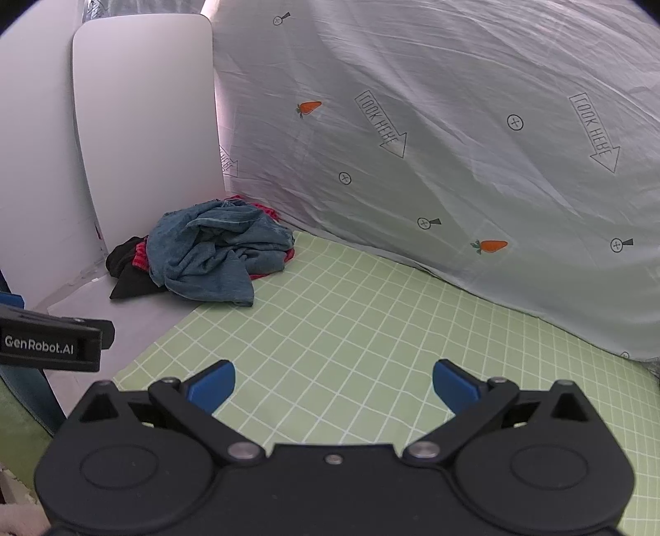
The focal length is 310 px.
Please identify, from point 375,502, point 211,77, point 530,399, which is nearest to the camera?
point 375,502

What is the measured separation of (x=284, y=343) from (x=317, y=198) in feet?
1.145

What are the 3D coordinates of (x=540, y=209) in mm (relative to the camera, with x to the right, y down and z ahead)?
(328, -121, 407)

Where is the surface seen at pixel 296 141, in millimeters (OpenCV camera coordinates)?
(-89, -311, 614)

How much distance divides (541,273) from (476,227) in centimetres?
15.3

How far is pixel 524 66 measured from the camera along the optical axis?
0.310 metres

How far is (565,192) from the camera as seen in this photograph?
0.366m

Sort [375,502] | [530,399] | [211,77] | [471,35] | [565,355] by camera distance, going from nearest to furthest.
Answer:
[375,502] → [530,399] → [471,35] → [565,355] → [211,77]

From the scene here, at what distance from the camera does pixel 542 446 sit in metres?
0.048

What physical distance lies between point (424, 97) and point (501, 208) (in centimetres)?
22.3

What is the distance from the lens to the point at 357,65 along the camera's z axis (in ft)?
1.466

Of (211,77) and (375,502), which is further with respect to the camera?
(211,77)

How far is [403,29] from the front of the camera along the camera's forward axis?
387 mm

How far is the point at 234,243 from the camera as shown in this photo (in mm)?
568

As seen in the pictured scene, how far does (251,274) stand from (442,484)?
547 mm

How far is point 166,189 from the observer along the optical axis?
672 millimetres

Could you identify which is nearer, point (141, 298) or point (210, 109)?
point (141, 298)

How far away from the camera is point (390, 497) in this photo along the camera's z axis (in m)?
0.043

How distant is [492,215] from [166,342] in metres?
0.561

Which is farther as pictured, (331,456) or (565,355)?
(565,355)

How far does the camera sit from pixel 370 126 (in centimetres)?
50.0

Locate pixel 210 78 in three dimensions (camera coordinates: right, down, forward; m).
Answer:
(-0.350, -0.570, 0.655)

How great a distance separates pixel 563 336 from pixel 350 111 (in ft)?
1.995
